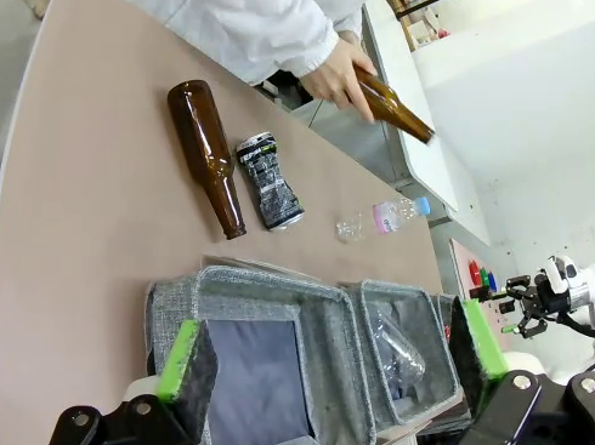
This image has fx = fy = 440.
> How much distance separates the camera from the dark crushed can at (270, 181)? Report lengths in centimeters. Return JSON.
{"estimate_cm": 59.3}
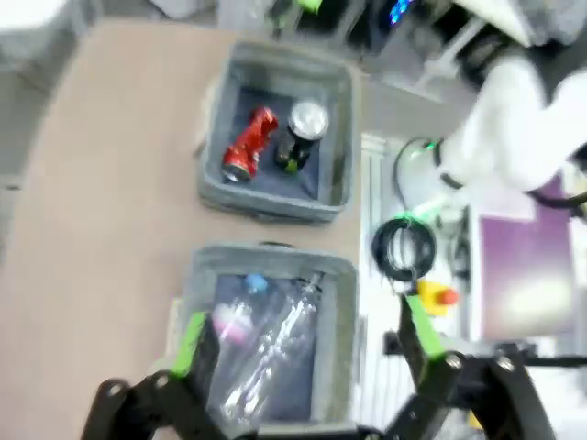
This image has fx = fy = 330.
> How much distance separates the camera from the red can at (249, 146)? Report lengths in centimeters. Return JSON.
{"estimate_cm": 51.1}
